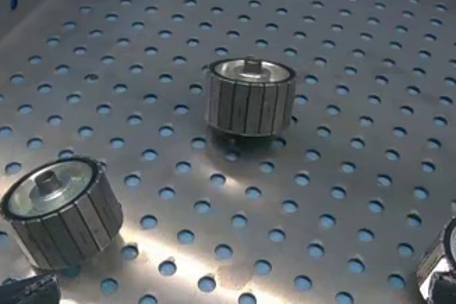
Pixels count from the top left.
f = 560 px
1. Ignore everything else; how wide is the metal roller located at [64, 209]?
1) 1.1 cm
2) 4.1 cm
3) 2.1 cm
2
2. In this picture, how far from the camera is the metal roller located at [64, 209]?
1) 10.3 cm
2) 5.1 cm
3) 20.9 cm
3
